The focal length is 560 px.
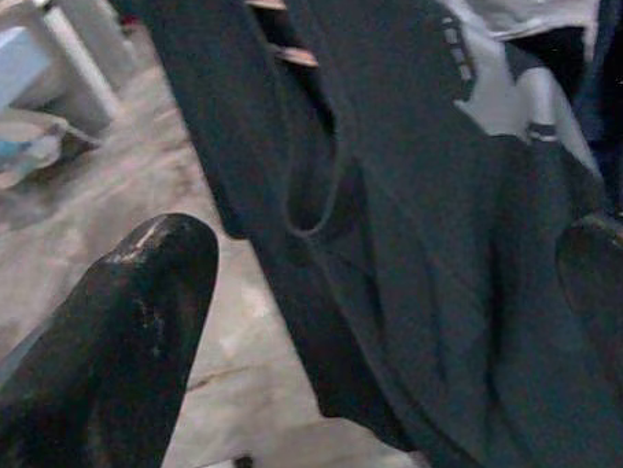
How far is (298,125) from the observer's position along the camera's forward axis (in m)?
0.361

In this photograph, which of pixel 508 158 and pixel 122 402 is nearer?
pixel 122 402

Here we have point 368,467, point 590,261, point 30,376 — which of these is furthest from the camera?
point 368,467

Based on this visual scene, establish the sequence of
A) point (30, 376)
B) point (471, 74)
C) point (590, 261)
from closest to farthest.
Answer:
1. point (30, 376)
2. point (590, 261)
3. point (471, 74)

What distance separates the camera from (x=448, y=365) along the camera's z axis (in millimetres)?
424

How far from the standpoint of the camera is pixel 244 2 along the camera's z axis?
1.061 ft

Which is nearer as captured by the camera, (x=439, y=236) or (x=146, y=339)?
(x=146, y=339)

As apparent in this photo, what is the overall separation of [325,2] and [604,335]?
0.244 meters

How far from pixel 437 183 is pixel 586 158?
83 millimetres

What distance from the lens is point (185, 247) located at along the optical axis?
0.089 metres

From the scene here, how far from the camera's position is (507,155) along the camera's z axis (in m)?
0.300

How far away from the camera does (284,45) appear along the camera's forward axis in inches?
13.36

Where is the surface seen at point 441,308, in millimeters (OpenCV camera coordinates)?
(90, 51, 385)

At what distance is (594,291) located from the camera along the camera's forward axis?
0.295 ft

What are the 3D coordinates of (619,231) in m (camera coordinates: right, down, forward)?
(0.049, 0.000, 0.085)

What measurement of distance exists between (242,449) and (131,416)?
0.904 meters

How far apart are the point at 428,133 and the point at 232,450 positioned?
75.3 centimetres

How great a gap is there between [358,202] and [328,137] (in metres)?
0.047

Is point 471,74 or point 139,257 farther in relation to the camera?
point 471,74

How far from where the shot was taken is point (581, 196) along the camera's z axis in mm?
297

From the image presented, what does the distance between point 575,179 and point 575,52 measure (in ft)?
0.477

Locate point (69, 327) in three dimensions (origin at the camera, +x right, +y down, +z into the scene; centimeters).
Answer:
(-2.8, 1.1, 6.7)

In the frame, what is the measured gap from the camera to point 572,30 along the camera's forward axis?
37.5 cm
